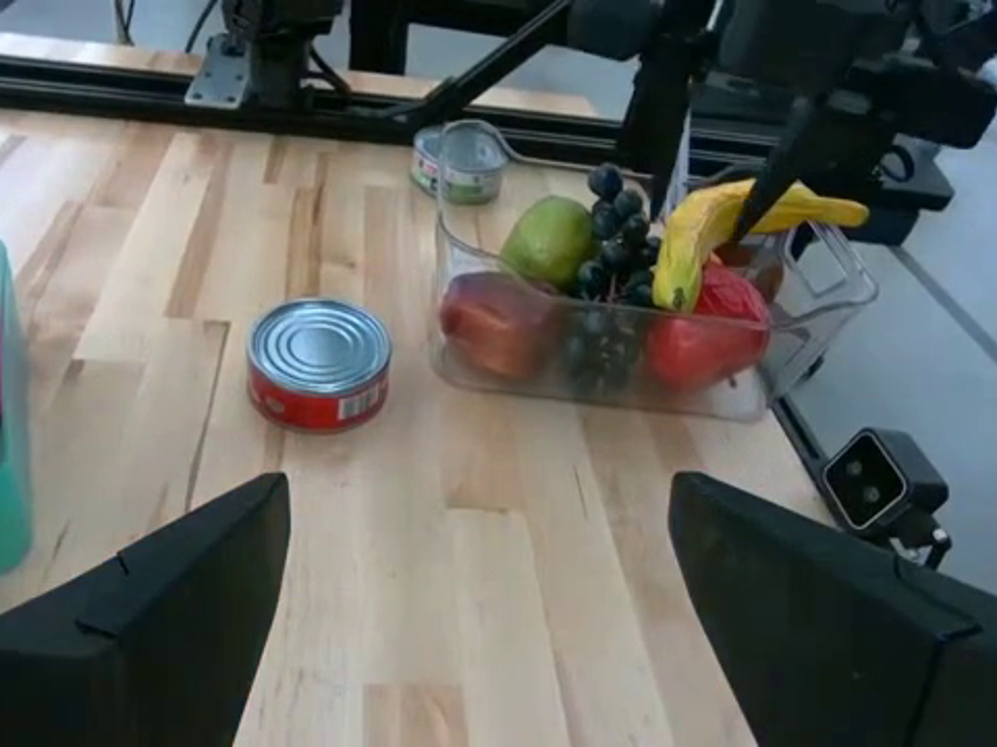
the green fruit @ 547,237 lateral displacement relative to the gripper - right 0.071 m
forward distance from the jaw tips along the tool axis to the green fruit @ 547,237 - 0.356 m
